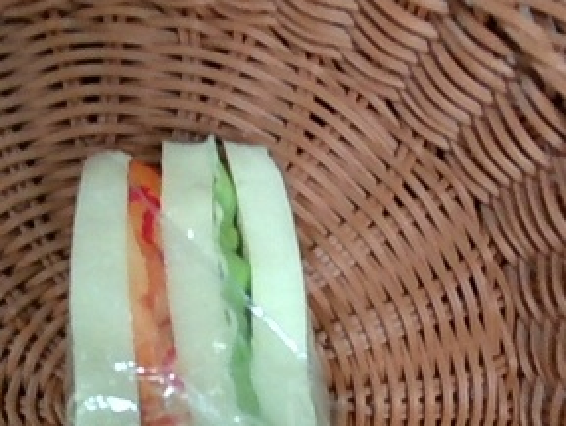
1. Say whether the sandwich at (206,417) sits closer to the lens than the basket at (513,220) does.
Yes.
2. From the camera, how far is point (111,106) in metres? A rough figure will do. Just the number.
0.21
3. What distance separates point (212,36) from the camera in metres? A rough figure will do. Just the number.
0.21
